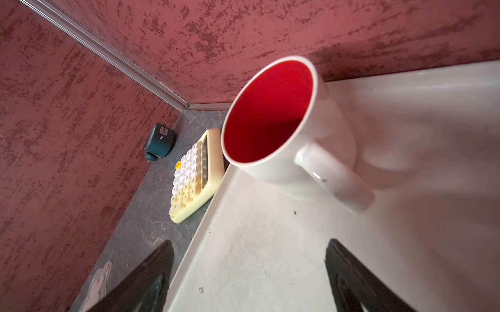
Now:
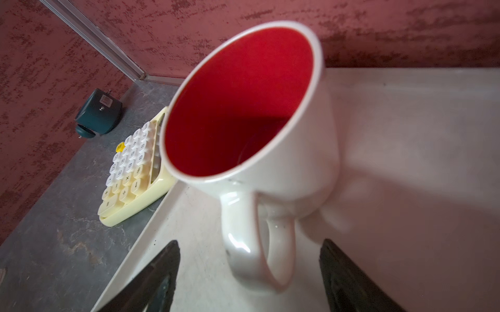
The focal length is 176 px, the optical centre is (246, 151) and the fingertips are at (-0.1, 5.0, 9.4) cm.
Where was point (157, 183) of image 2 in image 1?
[206, 187]
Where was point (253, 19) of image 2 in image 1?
[262, 57]
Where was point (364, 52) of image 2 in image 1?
[349, 67]
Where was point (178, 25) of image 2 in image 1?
[210, 68]
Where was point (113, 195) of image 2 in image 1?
[178, 199]
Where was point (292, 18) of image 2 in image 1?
[289, 53]
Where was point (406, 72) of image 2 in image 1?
[383, 78]
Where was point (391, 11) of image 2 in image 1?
[356, 40]
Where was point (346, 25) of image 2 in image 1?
[329, 52]
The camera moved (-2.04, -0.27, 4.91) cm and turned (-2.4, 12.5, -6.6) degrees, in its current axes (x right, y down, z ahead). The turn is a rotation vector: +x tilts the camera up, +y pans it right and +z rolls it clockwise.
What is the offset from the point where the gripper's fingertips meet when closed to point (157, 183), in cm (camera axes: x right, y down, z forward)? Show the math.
Match in image 1: (206, 187)
Lens distortion: small
With the camera's turn undone = (206, 187) rotated by (2.4, -12.5, 6.6) degrees = (159, 174)
Shift in y = 174 - 183 = -9 px, too small to triangulate
Depth by eye: about 18.2 cm
Right of the camera: about -9.3 cm
Down from the camera: about 3.1 cm
Offset = (right, down, depth) - fingertips = (-9.3, 3.1, 18.2) - (-0.1, 5.0, 9.4) = (-9.2, -1.9, 8.8) cm
If I closed now, would that point be between the fingertips? no
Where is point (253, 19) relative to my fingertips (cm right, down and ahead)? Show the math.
Match in image 1: (262, 57)
Lens distortion: small
With the camera's turn undone = (262, 57) rotated by (2.4, -12.5, 6.6) degrees = (235, 48)
Shift in y = 48 - 19 = 29 px
Pixels from centre = 48 - 151 = -103 px
Depth = (focal length * move down - pixels from centre * move ahead) / shift = (176 * (-0.27) - (-103) * 4.91) / 29 = (-47.52 - (-505.73)) / 29 = 458.21 / 29 = 15.8 cm
Right of the camera: about 0.6 cm
Down from the camera: about -11.2 cm
Offset = (right, down, depth) - fingertips = (0.6, -11.2, 15.8) - (-0.1, 5.0, 9.4) = (0.7, -16.2, 6.4) cm
If I closed now, would that point be between the fingertips? no
